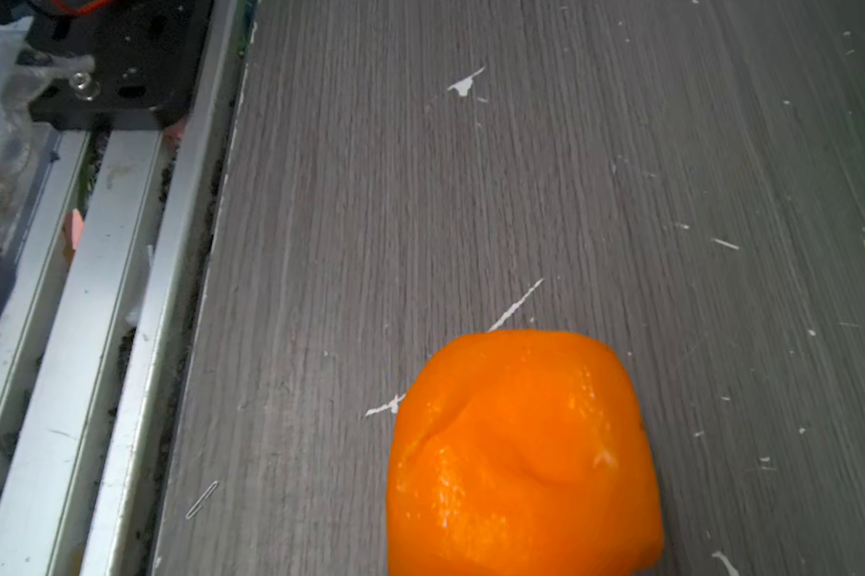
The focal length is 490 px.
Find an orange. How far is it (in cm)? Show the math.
Position in the image: (524, 513)
Edge pixels: (386, 498), (651, 465)
Apparent size = √((651 − 386)² + (498 − 465)²) = 267 px
Real size ≈ 5.6 cm
Depth = focal length × real size ÷ apparent size = 490 × 5.6 ÷ 267 = 10.3 cm
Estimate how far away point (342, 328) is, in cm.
17.8
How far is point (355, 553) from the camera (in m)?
0.150
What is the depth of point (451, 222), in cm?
19.4
